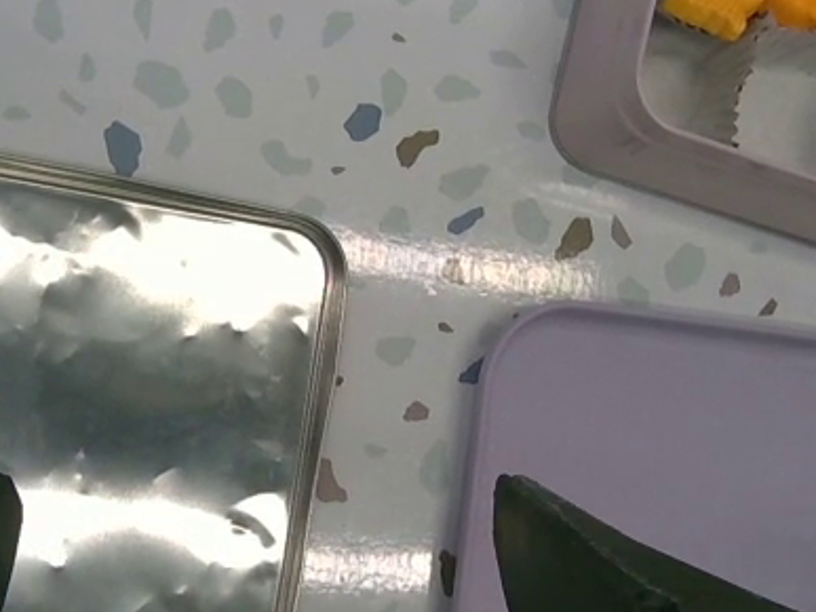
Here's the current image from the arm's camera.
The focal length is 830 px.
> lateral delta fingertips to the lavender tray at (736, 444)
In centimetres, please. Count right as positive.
18.9
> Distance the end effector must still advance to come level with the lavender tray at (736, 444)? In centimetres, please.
11.4
